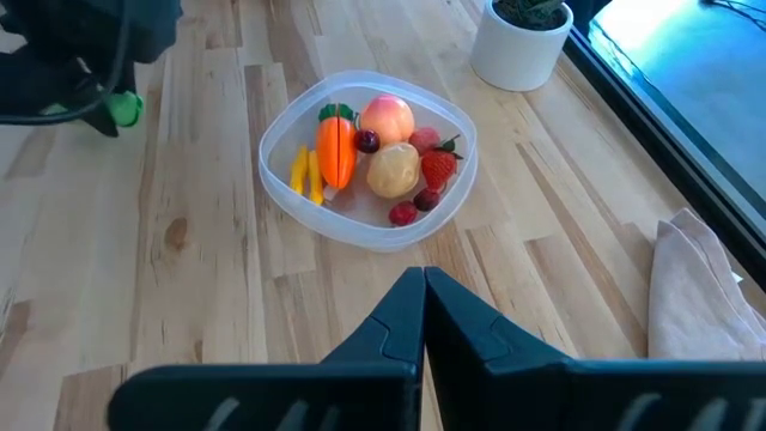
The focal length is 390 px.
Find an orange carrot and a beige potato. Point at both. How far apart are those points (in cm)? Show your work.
Orange carrot: pixel (336, 146), depth ≈ 34.6 cm
Beige potato: pixel (393, 170), depth ≈ 33.7 cm
Gap across the image ≈ 5.5 cm
Depth gap = 34.6 - 33.7 = 0.9 cm
Straight-line distance = sqrt(gap across the image^2 + depth gap^2) = sqrt(5.5^2 + 0.9^2) = 5.6 cm
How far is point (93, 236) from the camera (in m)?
0.320
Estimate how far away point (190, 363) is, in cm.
27.1
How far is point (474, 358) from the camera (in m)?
0.061
